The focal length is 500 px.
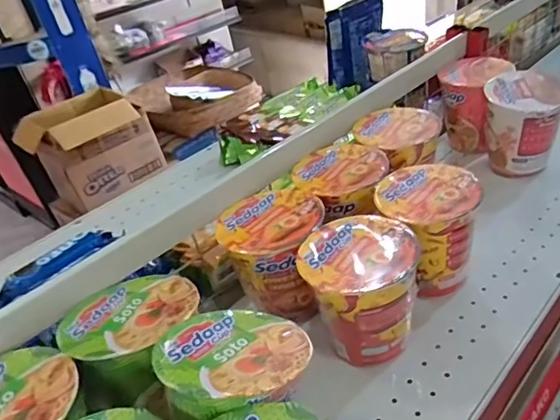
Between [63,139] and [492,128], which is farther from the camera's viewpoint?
[63,139]

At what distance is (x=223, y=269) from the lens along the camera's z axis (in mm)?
569

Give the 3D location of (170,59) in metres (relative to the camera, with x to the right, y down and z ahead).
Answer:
(-0.524, -0.746, 2.824)

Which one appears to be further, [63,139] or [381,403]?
[63,139]

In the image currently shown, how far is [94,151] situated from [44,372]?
1.733m

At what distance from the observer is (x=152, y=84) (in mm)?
2616

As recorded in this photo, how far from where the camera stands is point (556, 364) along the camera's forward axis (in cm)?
65.0

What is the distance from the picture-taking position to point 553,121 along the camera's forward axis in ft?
1.973

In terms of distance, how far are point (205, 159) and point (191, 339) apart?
0.536 meters

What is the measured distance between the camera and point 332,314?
16.86 inches

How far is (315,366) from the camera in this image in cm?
46.0

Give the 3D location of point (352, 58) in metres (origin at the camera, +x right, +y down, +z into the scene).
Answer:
(0.135, -0.267, 0.933)

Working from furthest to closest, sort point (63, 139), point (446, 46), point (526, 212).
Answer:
point (63, 139) → point (446, 46) → point (526, 212)

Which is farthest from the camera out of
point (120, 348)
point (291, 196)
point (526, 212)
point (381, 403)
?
point (526, 212)

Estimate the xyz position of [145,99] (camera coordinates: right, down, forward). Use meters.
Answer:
(-0.598, -0.493, 2.566)

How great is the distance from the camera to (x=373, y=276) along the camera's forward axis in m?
0.407

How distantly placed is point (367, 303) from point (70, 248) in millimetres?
353

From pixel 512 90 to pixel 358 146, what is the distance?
22.3cm

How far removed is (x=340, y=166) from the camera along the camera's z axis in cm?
56.9

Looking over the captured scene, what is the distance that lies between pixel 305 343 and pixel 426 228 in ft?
0.553

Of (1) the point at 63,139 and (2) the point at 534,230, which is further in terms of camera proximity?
(1) the point at 63,139

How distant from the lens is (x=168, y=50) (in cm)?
280.2

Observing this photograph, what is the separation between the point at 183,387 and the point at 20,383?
14.3cm
